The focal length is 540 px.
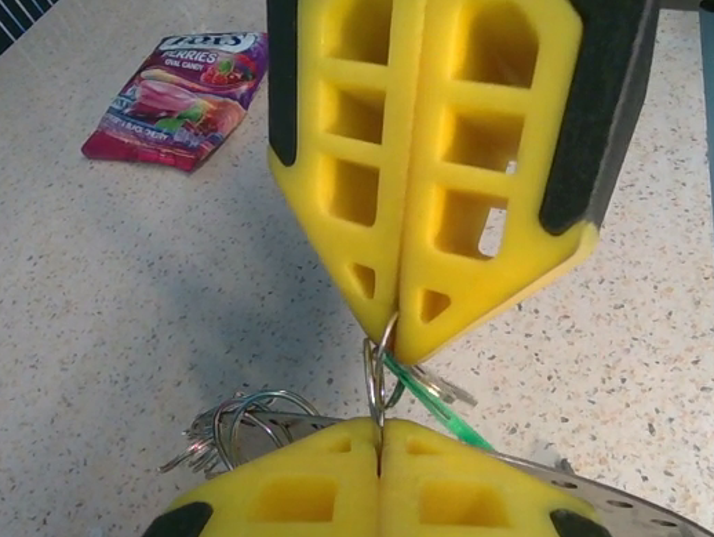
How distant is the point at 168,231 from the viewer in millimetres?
385

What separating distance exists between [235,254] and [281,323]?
6.8cm

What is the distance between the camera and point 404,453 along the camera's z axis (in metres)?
0.078

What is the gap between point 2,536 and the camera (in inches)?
11.21

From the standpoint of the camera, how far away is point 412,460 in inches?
2.98

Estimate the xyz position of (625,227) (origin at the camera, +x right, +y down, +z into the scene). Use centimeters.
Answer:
(15.4, -2.4, 30.1)

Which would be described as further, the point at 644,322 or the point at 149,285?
the point at 149,285

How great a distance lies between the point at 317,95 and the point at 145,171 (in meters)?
0.390

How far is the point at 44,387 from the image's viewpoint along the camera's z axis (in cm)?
33.3

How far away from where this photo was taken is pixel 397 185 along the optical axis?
0.077 meters

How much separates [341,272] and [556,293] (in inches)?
8.99

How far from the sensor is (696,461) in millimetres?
228

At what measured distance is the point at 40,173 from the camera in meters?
0.461

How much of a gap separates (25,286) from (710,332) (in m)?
0.429

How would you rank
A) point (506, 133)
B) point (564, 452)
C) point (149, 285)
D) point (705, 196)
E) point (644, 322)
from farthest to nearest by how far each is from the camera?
point (149, 285) → point (705, 196) → point (644, 322) → point (564, 452) → point (506, 133)

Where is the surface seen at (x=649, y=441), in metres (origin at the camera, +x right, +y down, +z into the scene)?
(0.132, 0.077, 0.237)

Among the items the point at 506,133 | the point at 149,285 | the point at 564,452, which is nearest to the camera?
the point at 506,133

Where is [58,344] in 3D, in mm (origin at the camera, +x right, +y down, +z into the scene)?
(-191, 49, 349)

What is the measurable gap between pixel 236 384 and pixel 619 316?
8.22 inches

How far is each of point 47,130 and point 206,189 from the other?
8.26 inches

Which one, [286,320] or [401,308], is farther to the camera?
[286,320]

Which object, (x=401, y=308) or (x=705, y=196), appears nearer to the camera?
(x=401, y=308)

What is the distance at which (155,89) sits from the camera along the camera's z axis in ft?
1.438
